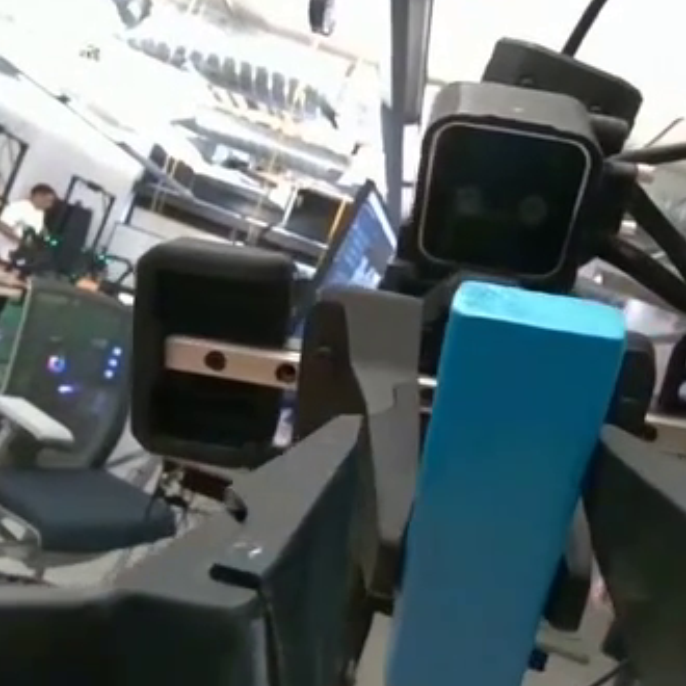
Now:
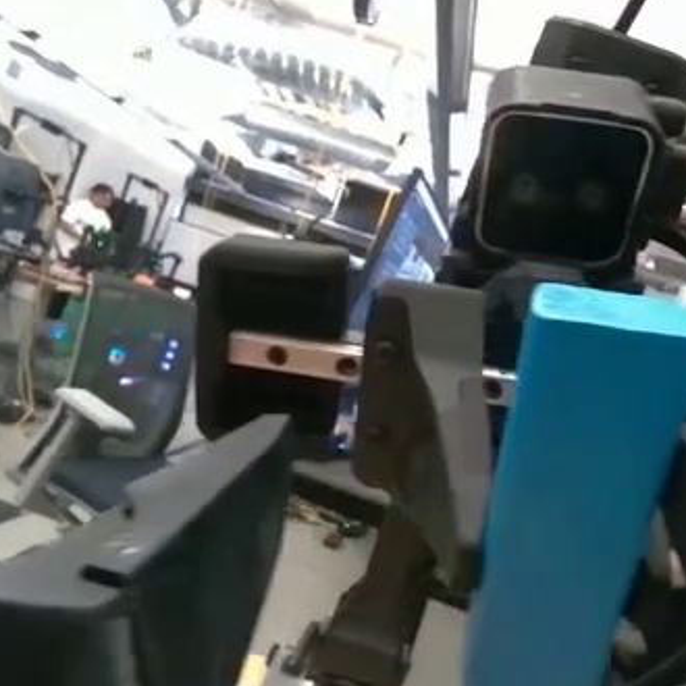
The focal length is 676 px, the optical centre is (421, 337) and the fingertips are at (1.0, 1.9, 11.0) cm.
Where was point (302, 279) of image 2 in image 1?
[243, 283]
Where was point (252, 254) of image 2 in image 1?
[192, 257]
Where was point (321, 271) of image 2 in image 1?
[263, 276]
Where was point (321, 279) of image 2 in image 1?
[263, 284]
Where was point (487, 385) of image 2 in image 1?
[422, 393]
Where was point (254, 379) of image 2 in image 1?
[192, 385]
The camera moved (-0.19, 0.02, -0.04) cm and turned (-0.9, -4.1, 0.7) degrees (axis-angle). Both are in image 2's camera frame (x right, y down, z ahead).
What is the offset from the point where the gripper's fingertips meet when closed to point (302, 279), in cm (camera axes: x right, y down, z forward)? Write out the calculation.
In image 1: (243, 283)
Lens distortion: small
Without the rotation = (243, 283) rotated by (0.9, 4.1, -0.7) degrees = (293, 275)
Parallax in x = 293 - 302 = -9 px, too small to triangulate
Depth by eye ≈ 18.4 cm
Right of the camera = (x - centre x) × depth / focal length = (302 - 421) × 18.4 / 676 = -3.2 cm
Down from the camera = (y - centre y) × depth / focal length = (279 - 337) × 18.4 / 676 = -1.6 cm
Offset = (right, down, depth) - fingertips = (-3.2, -1.6, 18.4) - (1.0, 1.9, 11.0) = (-4.2, -3.5, 7.4) cm
Is that point where the fingertips would close? no
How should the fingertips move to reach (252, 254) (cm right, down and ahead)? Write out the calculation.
In image 1: (192, 257)
Lens distortion: small
Without the rotation = (192, 257) rotated by (0.9, 4.1, -0.7) degrees = (243, 250)
Parallax in x = 243 - 252 = -9 px, too small to triangulate
Depth by eye ≈ 18.1 cm
Right of the camera = (x - centre x) × depth / focal length = (252 - 421) × 18.1 / 676 = -4.5 cm
Down from the camera = (y - centre y) × depth / focal length = (254 - 337) × 18.1 / 676 = -2.2 cm
Offset = (right, down, depth) - fingertips = (-4.5, -2.2, 18.1) - (1.0, 1.9, 11.0) = (-5.5, -4.1, 7.1) cm
Is that point where the fingertips would close? no
